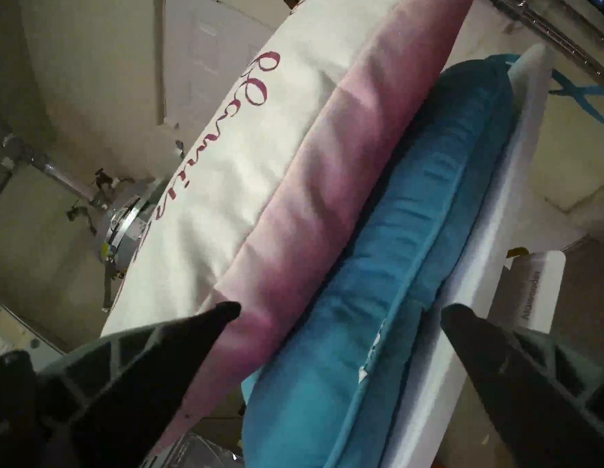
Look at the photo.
Tell me the distance from the viewpoint to the cushion near (372, 118). I need it in meters. No need to be exact.
0.2 m.
Could you work out the distance between the spot at pixel (4, 226) and the cushion near (372, 118) (meters)? No need to be exact.
2.9 m.
Report the depth value at the spot at pixel (35, 238). I need it in meters. No need to be exact.
2.2 m.
which one closer to camera, the spot at pixel (192, 34) or the spot at pixel (74, 158)?
The spot at pixel (192, 34).
